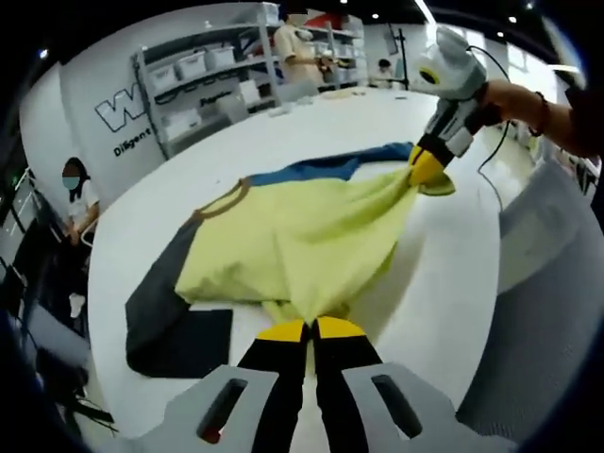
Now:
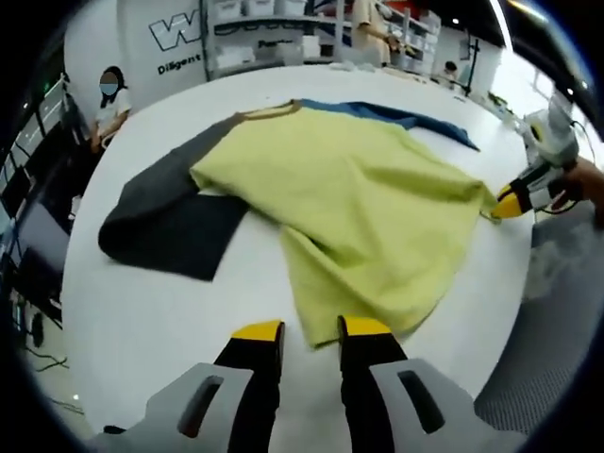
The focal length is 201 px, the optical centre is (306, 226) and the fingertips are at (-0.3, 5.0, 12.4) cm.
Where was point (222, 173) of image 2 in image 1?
[201, 283]
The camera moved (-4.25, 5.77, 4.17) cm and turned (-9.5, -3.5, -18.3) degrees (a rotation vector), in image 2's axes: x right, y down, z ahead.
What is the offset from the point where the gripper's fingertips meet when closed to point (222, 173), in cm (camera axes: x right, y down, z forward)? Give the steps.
Same point in image 1: (201, 283)
Lens distortion: too large to triangulate
Estimated depth: about 19.4 cm
Right of the camera: about -8.9 cm
Down from the camera: about -5.6 cm
From the fingertips = (right, down, depth) - fingertips = (-8.9, -5.6, 19.4) - (-0.3, 5.0, 12.4) = (-8.6, -10.6, 7.0) cm
Between the fingers? no
